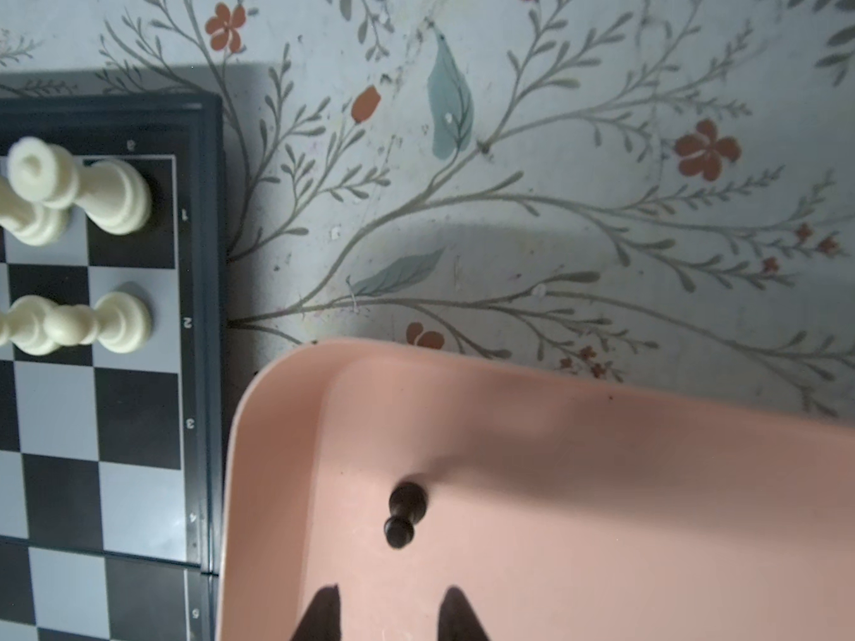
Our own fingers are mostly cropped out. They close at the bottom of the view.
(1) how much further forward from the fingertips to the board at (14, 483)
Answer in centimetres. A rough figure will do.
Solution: About 4 centimetres along the axis.
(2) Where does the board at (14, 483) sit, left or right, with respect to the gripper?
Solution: Going by the photo, left.
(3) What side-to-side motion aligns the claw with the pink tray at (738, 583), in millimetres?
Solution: 102 millimetres to the right, approximately.
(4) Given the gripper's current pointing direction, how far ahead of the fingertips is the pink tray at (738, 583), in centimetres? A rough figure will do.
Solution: The pink tray at (738, 583): 2 centimetres.
